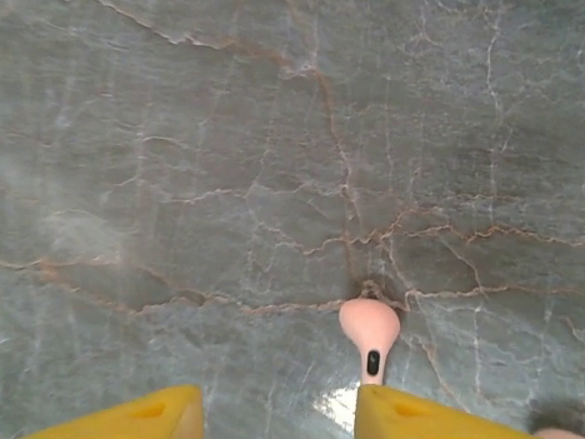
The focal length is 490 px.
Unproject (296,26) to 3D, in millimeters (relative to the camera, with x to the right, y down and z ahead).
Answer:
(1, -55, 140)

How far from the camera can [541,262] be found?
124 mm

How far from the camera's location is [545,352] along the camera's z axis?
12.5 cm

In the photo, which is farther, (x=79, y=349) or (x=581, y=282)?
(x=79, y=349)

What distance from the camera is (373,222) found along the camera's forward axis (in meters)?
0.14

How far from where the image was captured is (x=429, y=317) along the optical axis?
13.5 cm

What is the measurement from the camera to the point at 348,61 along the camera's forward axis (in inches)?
5.36

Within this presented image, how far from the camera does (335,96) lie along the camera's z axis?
0.14 meters

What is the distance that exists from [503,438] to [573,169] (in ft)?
0.25

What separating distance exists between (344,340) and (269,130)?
0.217 ft

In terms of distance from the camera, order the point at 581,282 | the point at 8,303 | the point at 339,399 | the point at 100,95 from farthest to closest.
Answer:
the point at 8,303 > the point at 100,95 > the point at 339,399 > the point at 581,282

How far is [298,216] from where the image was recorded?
14.5 cm

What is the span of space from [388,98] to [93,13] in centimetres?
10.7

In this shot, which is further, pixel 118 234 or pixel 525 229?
pixel 118 234

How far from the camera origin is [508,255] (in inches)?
4.97

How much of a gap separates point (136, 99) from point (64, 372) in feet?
0.35

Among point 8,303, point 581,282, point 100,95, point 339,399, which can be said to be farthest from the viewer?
point 8,303

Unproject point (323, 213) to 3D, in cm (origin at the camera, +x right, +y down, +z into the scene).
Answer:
(0.9, -0.2, 14.3)

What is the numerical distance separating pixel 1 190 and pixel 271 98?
12.0 cm

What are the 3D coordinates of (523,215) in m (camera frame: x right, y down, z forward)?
(0.058, -0.001, 0.124)

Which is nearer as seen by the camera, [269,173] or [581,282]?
[581,282]

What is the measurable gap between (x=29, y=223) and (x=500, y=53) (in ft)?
0.56

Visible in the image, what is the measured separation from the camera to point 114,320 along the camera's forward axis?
0.572ft
